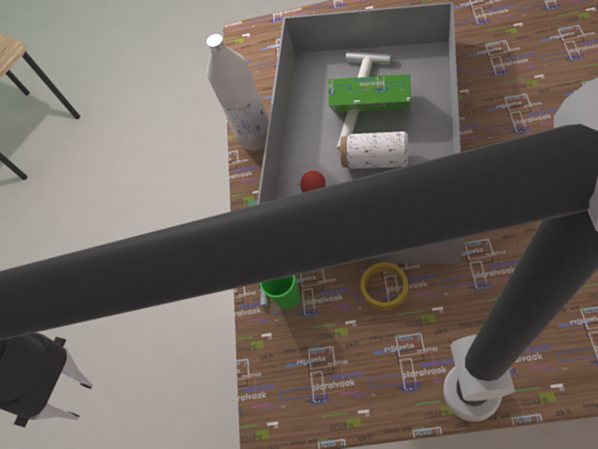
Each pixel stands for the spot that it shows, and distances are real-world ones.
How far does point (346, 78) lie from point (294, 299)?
50.8cm

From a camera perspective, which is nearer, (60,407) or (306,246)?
(306,246)

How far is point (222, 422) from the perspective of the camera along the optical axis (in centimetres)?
187.7

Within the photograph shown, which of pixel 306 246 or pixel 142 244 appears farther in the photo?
pixel 142 244

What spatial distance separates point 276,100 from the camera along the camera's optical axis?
126.8 centimetres

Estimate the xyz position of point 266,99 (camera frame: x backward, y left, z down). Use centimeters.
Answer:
(-140.2, 8.2, -31.5)

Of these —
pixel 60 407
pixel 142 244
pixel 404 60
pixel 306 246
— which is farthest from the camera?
pixel 60 407

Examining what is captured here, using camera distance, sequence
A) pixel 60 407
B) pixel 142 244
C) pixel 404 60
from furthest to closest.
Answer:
pixel 60 407 → pixel 404 60 → pixel 142 244

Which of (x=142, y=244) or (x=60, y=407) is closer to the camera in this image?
(x=142, y=244)

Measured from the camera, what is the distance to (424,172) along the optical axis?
0.360 meters

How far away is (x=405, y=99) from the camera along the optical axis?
1.212m

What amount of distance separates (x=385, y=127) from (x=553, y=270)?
875 millimetres

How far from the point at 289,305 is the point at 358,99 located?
18.93 inches

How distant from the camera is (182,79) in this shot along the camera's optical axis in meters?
2.666

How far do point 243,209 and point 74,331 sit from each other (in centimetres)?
197.8

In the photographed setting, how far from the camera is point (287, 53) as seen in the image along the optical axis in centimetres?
137.4

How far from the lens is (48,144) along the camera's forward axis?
8.651 feet

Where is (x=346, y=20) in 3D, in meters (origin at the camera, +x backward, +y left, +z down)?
(-1.342, -0.115, -0.493)

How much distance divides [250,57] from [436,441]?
1274 millimetres

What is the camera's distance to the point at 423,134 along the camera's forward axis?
126.0 centimetres

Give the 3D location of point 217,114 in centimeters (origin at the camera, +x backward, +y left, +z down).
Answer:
(-252.0, 36.9, -49.8)

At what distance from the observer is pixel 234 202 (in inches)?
50.24

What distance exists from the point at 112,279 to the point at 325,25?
1.107m
